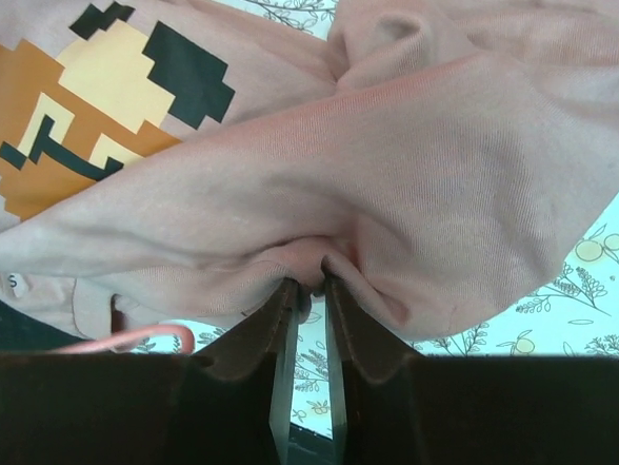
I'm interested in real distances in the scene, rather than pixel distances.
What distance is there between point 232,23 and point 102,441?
16.3cm

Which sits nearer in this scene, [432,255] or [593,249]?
[432,255]

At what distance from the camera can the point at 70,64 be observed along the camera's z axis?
168 mm

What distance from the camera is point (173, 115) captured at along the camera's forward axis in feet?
0.527

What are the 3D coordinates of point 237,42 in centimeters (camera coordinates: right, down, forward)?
(-2.7, -7.0, 15.2)

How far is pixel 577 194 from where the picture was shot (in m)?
0.142

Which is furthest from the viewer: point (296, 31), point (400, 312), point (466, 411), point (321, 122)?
point (296, 31)

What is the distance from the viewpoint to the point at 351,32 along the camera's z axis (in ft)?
0.480

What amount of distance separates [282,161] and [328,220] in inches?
1.11

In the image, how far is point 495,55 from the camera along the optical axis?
0.425 feet

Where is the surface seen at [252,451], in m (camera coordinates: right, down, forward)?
(-0.009, 0.034, 0.064)

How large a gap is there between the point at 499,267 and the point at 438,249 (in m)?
0.025

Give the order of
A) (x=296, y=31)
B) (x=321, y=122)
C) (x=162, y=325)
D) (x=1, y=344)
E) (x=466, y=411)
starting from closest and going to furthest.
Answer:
1. (x=466, y=411)
2. (x=321, y=122)
3. (x=296, y=31)
4. (x=162, y=325)
5. (x=1, y=344)

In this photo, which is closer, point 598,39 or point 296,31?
point 598,39

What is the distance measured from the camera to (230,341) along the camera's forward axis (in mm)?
87

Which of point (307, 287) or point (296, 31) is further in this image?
point (296, 31)

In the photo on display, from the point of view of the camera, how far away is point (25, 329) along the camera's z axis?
330mm

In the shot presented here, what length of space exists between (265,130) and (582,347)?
7.63 inches

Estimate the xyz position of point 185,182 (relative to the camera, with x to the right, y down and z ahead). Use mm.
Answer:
(-45, -18, 152)

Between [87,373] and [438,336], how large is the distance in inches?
5.99

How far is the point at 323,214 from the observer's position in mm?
150

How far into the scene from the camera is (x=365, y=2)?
0.488 ft

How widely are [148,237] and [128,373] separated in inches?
5.45
